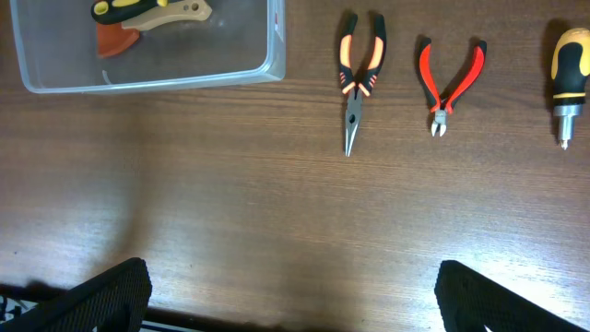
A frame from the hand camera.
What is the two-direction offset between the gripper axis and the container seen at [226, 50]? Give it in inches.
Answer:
In the gripper's own frame, pointing the fingers straight at the container seen at [226, 50] calls for a shift of 3.6 inches to the left and 1.8 inches up.
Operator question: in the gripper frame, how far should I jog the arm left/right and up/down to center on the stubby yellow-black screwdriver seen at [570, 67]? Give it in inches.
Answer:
The sideways and vertical offset from the gripper's axis to the stubby yellow-black screwdriver seen at [570, 67] is 10.9 inches to the right and 1.4 inches up.
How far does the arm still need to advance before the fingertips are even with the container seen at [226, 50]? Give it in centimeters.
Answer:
Around 35.8 centimeters forward.
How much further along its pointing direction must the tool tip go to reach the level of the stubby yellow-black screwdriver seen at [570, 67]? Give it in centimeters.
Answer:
24.3 centimeters ahead.
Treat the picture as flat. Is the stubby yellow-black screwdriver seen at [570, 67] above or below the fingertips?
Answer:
In the picture, the stubby yellow-black screwdriver seen at [570, 67] is above the fingertips.
